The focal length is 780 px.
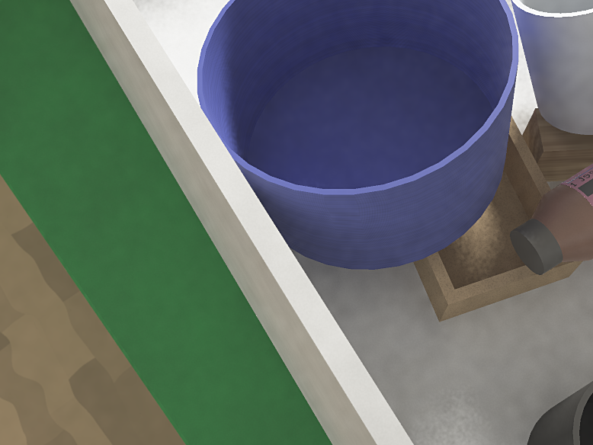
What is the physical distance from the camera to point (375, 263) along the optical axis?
448 mm

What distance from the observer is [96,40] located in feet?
1.83

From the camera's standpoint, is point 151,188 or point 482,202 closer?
point 482,202

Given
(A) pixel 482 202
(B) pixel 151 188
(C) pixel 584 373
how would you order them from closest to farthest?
(A) pixel 482 202 → (C) pixel 584 373 → (B) pixel 151 188

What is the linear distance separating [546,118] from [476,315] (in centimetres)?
13.0

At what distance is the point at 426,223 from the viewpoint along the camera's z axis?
0.41 meters

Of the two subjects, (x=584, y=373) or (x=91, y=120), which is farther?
(x=91, y=120)

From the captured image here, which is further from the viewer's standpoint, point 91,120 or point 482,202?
point 91,120

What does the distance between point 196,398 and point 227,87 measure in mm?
189

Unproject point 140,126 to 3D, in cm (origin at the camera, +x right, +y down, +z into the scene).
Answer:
(-11.0, -6.8, 55.3)

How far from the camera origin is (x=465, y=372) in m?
0.47

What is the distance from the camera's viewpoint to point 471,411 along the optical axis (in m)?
0.47

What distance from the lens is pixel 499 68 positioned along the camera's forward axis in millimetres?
445

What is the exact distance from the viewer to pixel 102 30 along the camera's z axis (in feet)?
1.56

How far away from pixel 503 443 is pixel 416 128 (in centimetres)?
19.7

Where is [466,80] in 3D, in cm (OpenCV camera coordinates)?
(10.9, -9.1, 49.9)

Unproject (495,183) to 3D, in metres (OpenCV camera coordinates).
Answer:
(0.115, -0.023, 0.449)

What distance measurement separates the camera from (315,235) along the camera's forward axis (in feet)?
1.40

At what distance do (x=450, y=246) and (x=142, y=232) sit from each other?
0.20 m

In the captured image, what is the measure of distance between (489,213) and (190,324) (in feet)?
0.68

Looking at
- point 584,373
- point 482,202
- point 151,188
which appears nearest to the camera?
point 482,202

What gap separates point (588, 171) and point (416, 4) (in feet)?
0.47

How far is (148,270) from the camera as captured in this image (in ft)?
1.67
